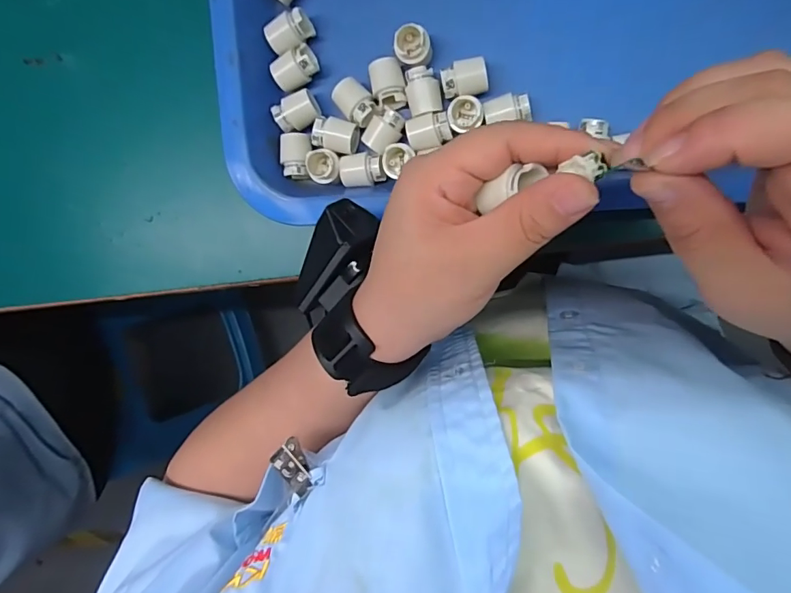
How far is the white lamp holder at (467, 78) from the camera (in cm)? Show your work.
Opposite edges: (441, 81), (487, 73)
Actual span ≈ 2.9 cm
Span in the image = √((487 - 441)² + (81 - 73)²) = 47 px
Focal length ≈ 480 px
Distance = focal length · actual span / span in the image = 480 · 2.9 / 47 = 29.6 cm
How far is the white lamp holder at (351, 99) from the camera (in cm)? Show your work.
Opposite edges: (336, 84), (371, 118)
Actual span ≈ 3.1 cm
Span in the image = √((371 - 336)² + (118 - 84)²) = 49 px
Distance = focal length · actual span / span in the image = 480 · 3.1 / 49 = 30.4 cm
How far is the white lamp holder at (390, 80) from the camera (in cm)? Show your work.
Opposite edges: (385, 56), (394, 110)
Actual span ≈ 3.4 cm
Span in the image = √((394 - 385)² + (110 - 56)²) = 55 px
Distance = focal length · actual span / span in the image = 480 · 3.4 / 55 = 29.7 cm
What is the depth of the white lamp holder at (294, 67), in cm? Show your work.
Opposite edges: (274, 81), (315, 55)
Actual span ≈ 3.1 cm
Span in the image = √((315 - 274)² + (81 - 55)²) = 49 px
Distance = focal length · actual span / span in the image = 480 · 3.1 / 49 = 30.4 cm
